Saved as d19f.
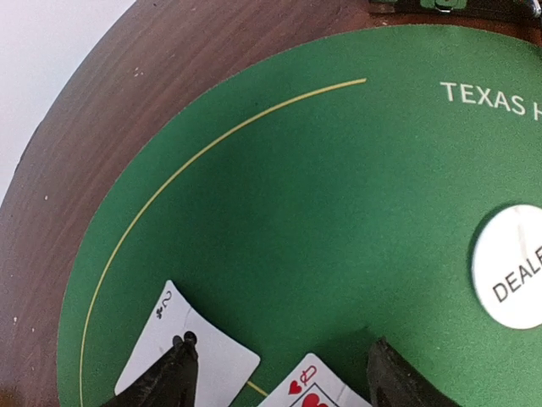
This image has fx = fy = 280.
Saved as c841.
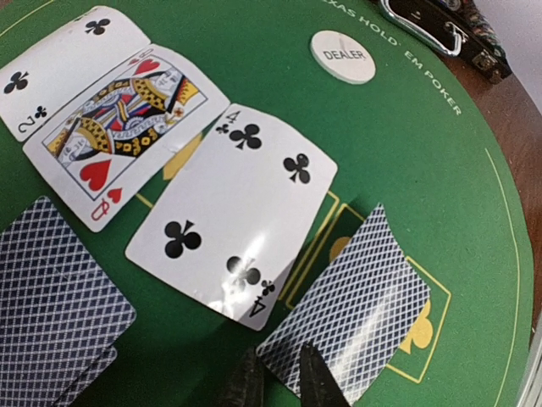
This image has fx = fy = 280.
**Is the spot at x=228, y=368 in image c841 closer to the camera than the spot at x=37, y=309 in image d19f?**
yes

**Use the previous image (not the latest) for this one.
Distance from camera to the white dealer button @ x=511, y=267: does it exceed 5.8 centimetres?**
yes

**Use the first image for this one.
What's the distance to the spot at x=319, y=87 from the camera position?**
12.8 centimetres

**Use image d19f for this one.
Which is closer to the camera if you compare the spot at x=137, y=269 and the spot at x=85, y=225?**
the spot at x=137, y=269

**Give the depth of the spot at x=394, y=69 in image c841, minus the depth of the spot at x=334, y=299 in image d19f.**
8.0 centimetres

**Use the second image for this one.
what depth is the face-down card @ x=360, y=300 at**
11.6 centimetres

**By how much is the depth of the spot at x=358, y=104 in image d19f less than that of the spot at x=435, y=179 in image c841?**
4.3 centimetres

